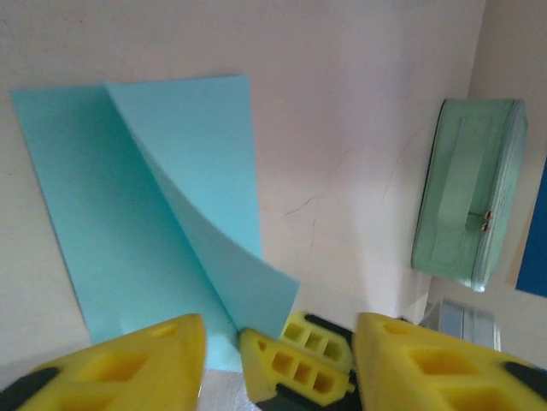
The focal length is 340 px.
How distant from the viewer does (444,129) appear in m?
0.451

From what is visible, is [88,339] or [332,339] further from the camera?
[332,339]

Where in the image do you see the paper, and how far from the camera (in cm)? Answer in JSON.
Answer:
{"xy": [153, 214], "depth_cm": 14.2}

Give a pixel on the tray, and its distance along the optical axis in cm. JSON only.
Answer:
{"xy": [466, 197], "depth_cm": 41.5}

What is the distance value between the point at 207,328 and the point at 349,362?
7.9 cm

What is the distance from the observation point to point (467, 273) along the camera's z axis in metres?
0.429

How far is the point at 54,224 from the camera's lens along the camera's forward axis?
0.371 feet

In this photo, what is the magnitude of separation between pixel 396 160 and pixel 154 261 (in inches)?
11.32

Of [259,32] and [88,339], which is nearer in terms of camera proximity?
[88,339]

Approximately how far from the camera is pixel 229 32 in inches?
6.12

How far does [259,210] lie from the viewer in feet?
0.646

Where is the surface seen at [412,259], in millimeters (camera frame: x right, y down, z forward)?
(198, 77, 480)

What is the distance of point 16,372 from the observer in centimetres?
11.3

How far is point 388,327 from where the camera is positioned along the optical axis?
0.081m

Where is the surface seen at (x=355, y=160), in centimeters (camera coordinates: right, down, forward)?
(6.8, -3.7, 28.2)

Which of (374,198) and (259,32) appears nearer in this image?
(259,32)

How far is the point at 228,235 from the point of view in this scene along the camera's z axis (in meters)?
0.181

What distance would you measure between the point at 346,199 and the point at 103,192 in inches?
7.93

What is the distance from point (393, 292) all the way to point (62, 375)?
1.433 feet
